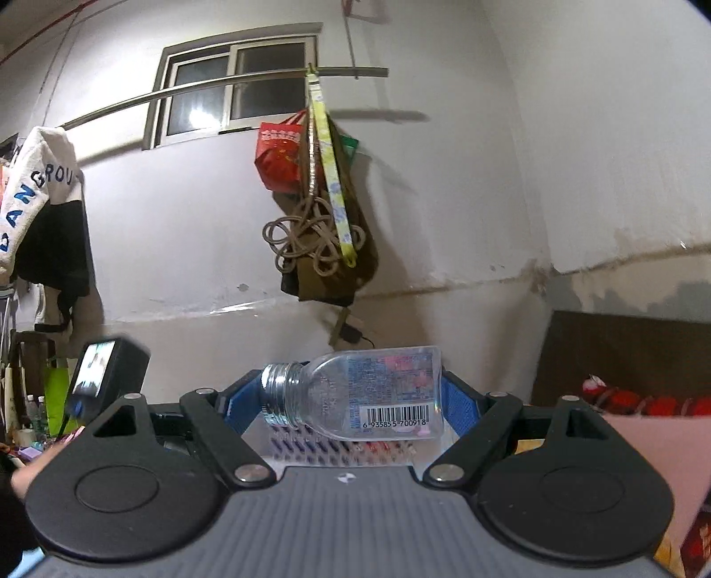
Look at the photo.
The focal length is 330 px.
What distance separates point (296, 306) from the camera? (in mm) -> About 1088 millimetres.
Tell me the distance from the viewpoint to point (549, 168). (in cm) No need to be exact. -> About 107 centimetres.
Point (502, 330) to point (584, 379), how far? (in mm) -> About 374 millimetres.
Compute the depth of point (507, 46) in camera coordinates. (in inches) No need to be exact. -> About 43 inches.
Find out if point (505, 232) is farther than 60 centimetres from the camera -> Yes.
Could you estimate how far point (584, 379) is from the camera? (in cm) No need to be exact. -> About 86 centimetres.
